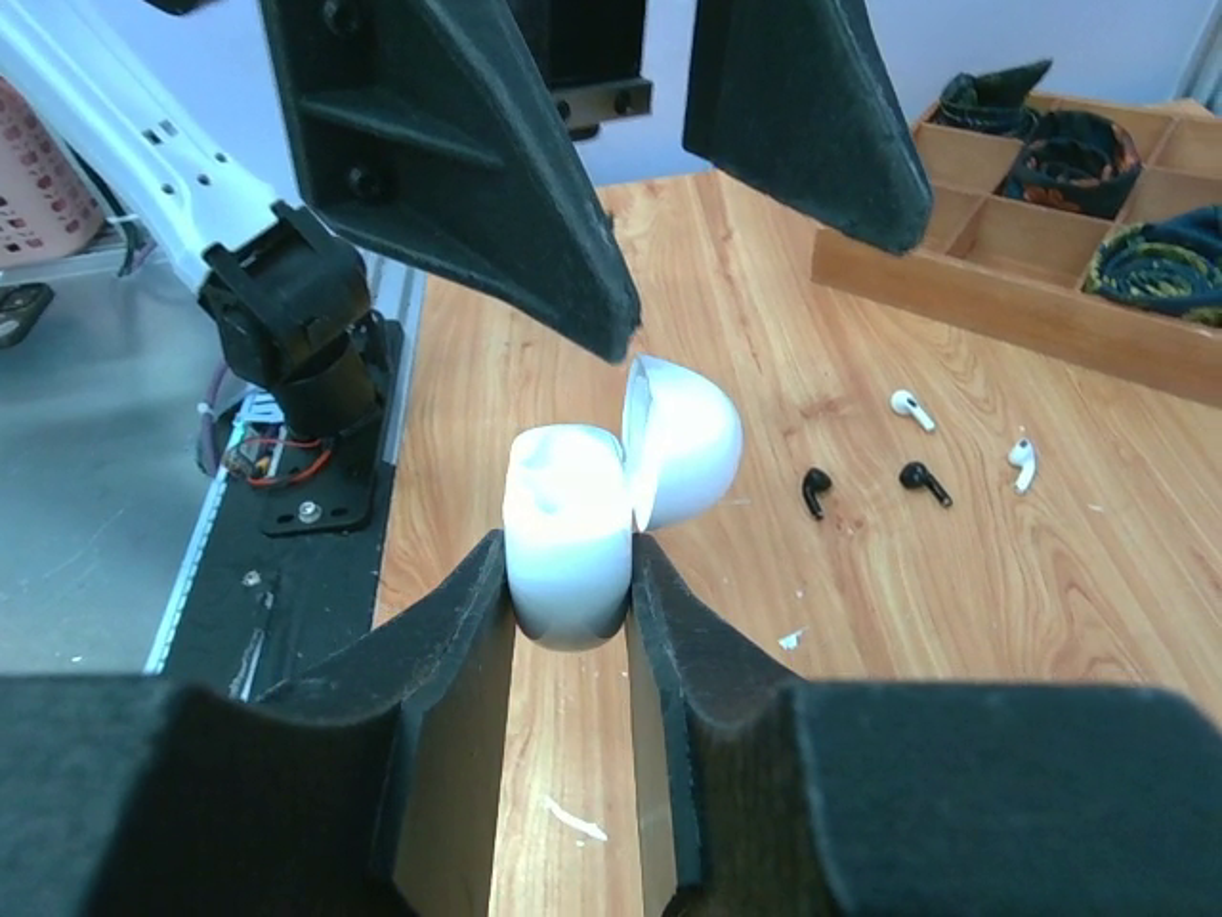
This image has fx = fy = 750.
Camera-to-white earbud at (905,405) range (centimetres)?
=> 46.1 cm
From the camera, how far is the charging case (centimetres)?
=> 11.7 cm
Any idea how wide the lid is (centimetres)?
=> 2.0 cm
